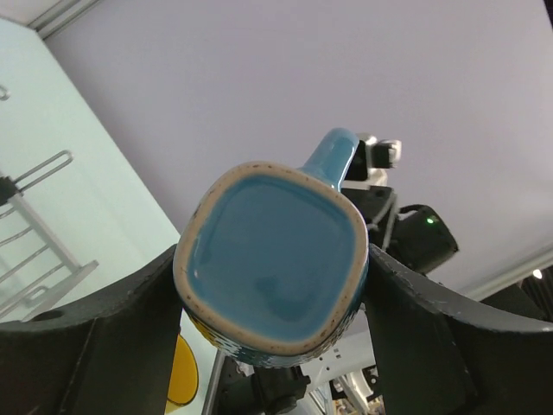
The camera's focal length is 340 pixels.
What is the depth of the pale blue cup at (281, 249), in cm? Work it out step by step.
Actual size ~ 5.5 cm
Endpoints: (174, 260), (367, 242)
Apparent size = sqrt((367 - 174)**2 + (260 - 242)**2) = 194 px
Depth = focal length * actual size / apparent size = 340 * 5.5 / 194 = 9.6 cm
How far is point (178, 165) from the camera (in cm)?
78.1
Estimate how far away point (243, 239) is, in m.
0.096
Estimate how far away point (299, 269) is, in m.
0.095
